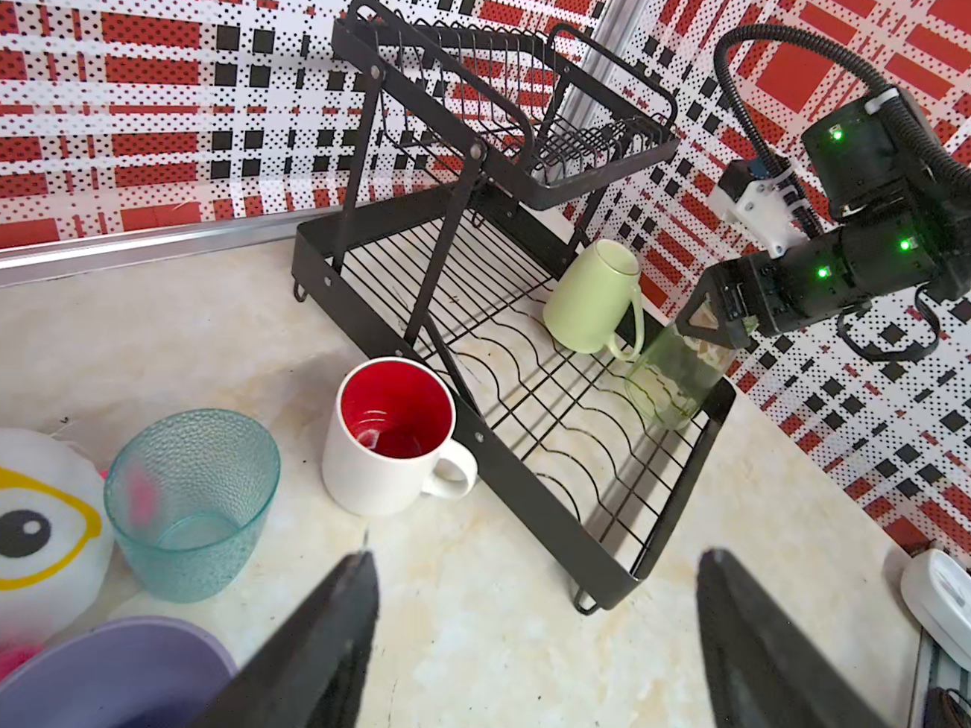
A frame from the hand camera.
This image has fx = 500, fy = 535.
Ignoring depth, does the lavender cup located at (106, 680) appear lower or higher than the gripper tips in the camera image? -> lower
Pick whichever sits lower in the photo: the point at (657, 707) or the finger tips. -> the point at (657, 707)
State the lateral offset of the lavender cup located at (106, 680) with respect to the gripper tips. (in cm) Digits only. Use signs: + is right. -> -18
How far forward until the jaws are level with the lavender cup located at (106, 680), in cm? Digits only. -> 5
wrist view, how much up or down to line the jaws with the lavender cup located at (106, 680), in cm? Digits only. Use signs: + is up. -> -14
